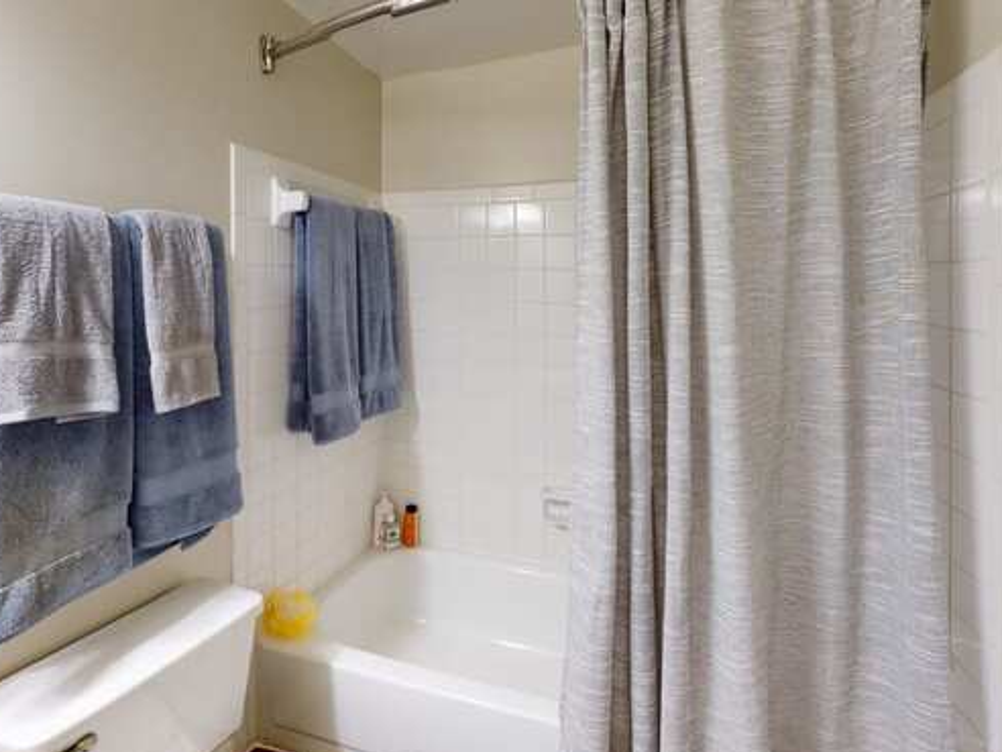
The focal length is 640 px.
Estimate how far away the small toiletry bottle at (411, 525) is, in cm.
249.0
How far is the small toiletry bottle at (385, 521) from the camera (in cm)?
247.9
